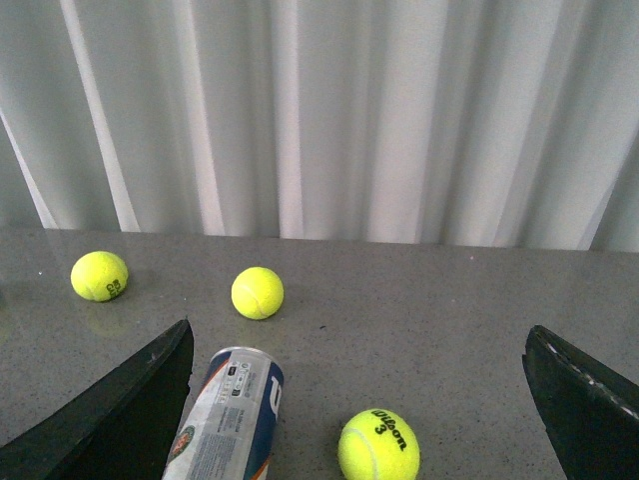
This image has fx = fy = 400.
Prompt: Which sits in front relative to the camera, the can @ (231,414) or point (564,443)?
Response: Point (564,443).

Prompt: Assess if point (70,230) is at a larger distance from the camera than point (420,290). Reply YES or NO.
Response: YES.

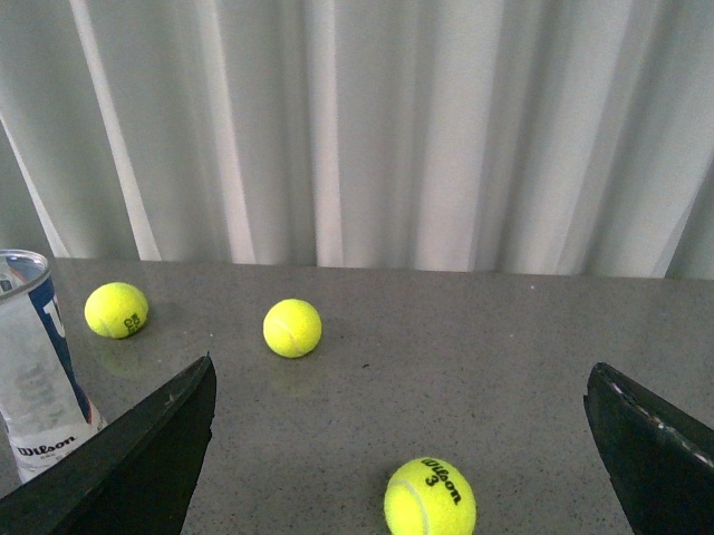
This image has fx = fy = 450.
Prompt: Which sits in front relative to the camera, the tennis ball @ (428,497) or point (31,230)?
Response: The tennis ball @ (428,497).

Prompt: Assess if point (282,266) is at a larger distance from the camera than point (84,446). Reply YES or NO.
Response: YES.

